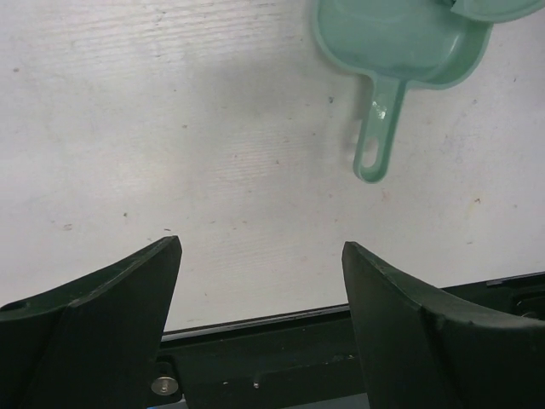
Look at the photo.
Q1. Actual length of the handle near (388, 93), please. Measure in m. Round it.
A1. 0.08 m

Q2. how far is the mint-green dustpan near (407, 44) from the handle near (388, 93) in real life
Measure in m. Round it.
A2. 0.05 m

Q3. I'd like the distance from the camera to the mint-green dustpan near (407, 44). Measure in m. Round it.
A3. 0.27 m

